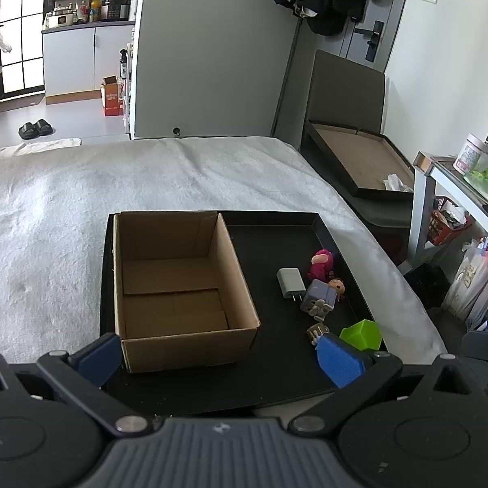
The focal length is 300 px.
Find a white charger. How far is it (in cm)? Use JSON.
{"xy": [290, 282], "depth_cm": 44.5}
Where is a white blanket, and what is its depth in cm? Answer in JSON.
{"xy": [1, 244], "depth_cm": 43.1}
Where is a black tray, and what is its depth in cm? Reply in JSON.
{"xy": [273, 228], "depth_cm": 55.0}
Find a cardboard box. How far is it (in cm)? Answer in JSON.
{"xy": [180, 289], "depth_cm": 41.5}
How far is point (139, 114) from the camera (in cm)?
147.5
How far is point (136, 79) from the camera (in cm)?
131.8
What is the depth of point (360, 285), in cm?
48.3
